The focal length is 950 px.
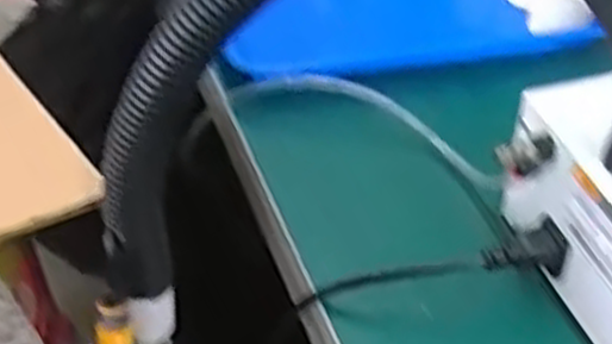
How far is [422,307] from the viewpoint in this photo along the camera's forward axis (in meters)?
0.563

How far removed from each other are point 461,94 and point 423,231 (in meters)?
0.129

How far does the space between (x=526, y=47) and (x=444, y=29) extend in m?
0.192

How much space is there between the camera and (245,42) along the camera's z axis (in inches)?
35.10

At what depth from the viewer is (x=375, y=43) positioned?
93.9 centimetres

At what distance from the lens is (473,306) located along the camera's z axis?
0.559 metres

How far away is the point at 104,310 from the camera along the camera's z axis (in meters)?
0.475

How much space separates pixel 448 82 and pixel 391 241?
0.152 m

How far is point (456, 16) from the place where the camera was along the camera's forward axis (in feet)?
3.085

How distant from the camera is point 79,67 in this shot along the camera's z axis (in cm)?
97.8

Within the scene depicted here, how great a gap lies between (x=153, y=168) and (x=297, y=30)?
1.551ft

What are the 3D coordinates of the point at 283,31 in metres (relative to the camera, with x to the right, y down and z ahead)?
(-0.020, -0.132, 0.901)

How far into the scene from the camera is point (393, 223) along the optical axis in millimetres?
812

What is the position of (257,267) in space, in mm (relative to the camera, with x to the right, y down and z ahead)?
(-53, 106, 1069)

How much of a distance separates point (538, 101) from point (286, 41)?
38.7 centimetres

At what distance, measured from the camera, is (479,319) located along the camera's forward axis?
1.834ft

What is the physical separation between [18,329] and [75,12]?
317mm

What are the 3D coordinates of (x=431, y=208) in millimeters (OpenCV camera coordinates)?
(106, 31, 801)
